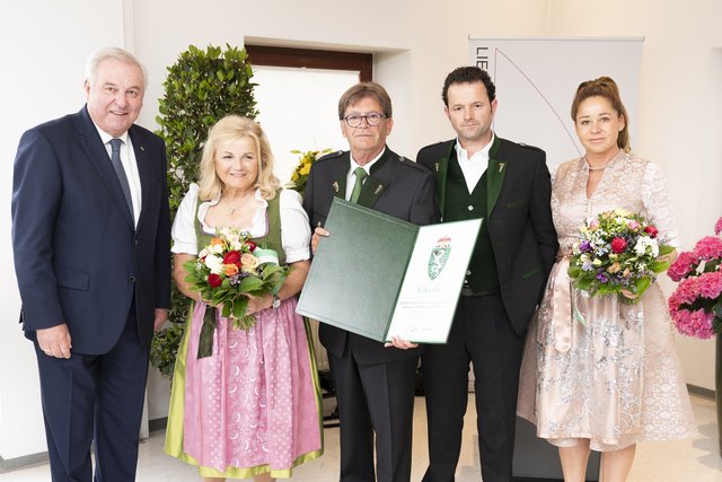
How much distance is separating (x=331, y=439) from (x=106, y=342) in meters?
1.86

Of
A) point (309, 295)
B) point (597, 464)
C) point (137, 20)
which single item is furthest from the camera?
point (137, 20)

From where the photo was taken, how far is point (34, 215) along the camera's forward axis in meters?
2.42

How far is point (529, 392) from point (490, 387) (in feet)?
0.77

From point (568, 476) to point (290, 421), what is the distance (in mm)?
1245

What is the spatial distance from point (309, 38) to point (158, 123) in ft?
4.35

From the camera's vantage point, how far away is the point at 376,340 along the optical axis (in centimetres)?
254

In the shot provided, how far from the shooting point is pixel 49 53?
357cm

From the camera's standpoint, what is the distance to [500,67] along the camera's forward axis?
4867 millimetres

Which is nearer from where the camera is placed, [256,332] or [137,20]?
[256,332]

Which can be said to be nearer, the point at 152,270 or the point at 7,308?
the point at 152,270

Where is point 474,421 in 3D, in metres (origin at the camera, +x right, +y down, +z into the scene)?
(0.70, 1.12, 4.32)

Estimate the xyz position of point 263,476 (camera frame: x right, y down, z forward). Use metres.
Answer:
(-0.40, 0.97, 2.88)

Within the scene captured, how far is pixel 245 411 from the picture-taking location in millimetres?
2715

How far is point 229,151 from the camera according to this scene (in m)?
2.69

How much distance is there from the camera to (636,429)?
2754 millimetres

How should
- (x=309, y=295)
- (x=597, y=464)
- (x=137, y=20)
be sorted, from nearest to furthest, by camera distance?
(x=309, y=295) < (x=597, y=464) < (x=137, y=20)

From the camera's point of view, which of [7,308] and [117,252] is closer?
[117,252]

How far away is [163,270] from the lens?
9.47 feet

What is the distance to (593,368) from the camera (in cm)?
276

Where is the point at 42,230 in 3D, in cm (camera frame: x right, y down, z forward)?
(-110, -4, 242)

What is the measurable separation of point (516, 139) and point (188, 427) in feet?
10.2

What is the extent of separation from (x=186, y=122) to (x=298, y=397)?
165cm
